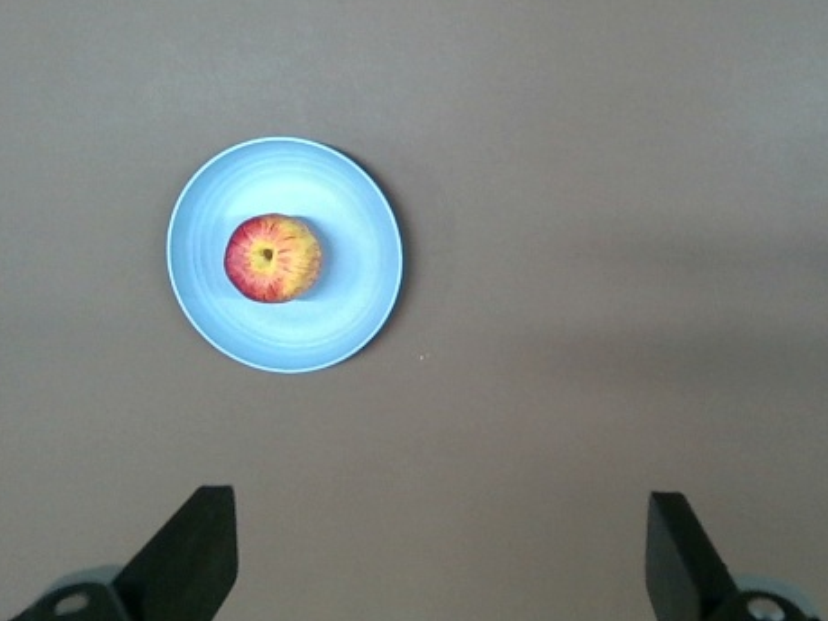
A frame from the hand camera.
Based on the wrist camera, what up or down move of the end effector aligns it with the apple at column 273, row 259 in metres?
0.035 up
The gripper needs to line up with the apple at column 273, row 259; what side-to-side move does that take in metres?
0.158 to the left
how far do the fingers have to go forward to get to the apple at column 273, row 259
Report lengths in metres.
0.387
